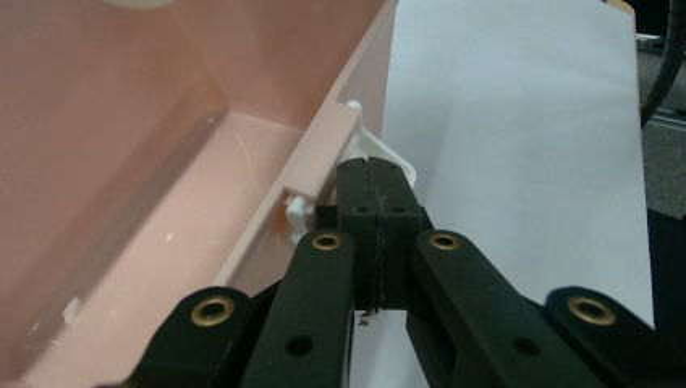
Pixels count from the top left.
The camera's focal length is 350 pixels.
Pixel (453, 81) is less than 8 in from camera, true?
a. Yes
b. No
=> b
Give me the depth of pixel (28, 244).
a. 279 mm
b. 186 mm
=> b
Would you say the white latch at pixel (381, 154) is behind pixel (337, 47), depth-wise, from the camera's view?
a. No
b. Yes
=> a
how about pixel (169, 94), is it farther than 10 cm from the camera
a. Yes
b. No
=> a
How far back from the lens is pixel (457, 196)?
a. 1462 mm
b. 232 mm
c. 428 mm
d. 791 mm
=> b
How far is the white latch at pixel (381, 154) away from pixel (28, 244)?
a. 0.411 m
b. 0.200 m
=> b
